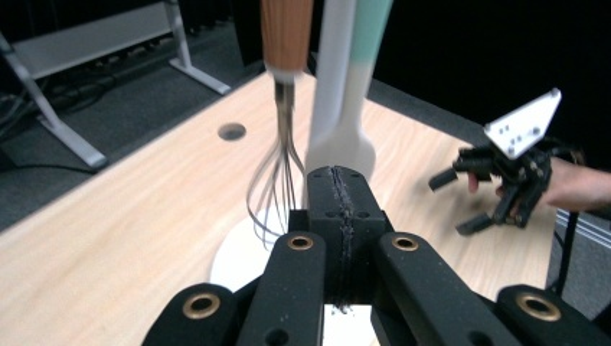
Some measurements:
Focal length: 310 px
Which is nearest the camera out of the spot at [250, 121] and the spot at [216, 273]?
spot at [216, 273]
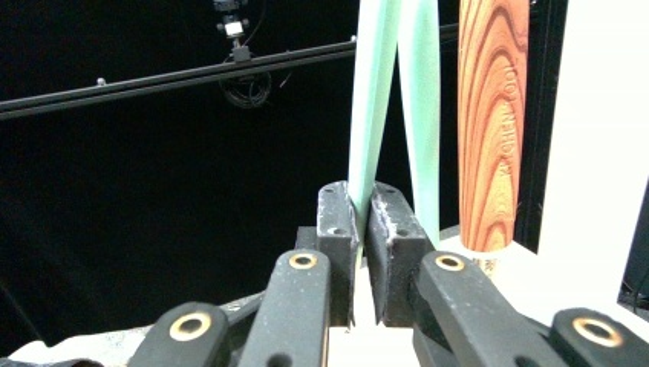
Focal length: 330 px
Which is nearest the camera out of the spot at [86, 265] and the wood-grain handle @ [492, 121]?
wood-grain handle @ [492, 121]
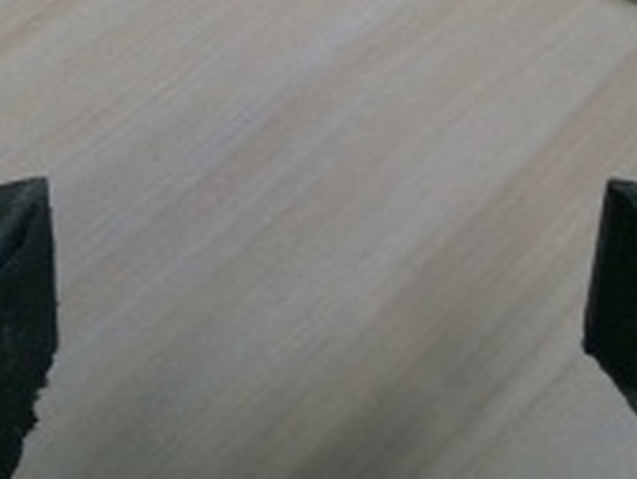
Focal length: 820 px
Which is nearest the camera out of the spot at [269, 32] and the spot at [265, 469]?
spot at [265, 469]
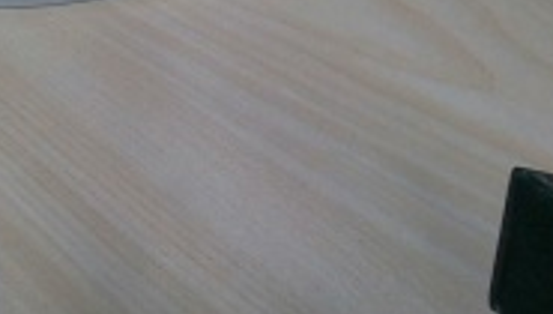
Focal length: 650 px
Which is nearest the camera out of the spot at [479, 34] and the spot at [64, 300]?
spot at [64, 300]
